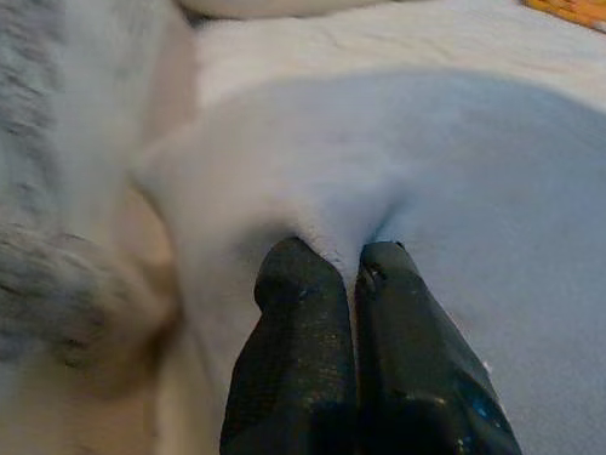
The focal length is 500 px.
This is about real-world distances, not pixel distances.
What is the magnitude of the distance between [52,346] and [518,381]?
0.18 metres

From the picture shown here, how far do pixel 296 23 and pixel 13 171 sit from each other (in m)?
0.89

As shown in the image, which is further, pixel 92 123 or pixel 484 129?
pixel 92 123

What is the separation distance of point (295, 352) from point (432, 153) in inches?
3.39

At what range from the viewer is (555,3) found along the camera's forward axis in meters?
1.01

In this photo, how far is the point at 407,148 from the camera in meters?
0.13

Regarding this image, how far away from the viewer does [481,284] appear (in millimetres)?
110

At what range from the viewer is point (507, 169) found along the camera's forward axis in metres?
0.14

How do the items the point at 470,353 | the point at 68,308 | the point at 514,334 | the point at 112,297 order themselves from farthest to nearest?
the point at 112,297, the point at 68,308, the point at 514,334, the point at 470,353

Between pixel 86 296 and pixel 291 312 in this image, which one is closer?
pixel 291 312

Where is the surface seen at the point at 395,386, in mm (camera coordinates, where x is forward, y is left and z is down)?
(61, -11, 19)

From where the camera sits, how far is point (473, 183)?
0.432 feet

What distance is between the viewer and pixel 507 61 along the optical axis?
0.81 meters

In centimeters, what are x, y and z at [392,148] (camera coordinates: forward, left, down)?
(13.0, -2.3, -2.0)

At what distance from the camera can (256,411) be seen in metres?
0.06

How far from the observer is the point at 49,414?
19.6 centimetres

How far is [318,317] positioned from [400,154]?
0.07m

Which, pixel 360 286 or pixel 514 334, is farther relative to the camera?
pixel 514 334

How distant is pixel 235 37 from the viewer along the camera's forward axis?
3.173ft

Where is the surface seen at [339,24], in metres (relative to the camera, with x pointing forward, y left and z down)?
(0.994, -0.073, -0.401)

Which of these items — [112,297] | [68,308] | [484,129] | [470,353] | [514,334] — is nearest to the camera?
[470,353]

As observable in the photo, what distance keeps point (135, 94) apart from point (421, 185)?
0.46 meters

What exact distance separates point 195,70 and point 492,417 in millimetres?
832
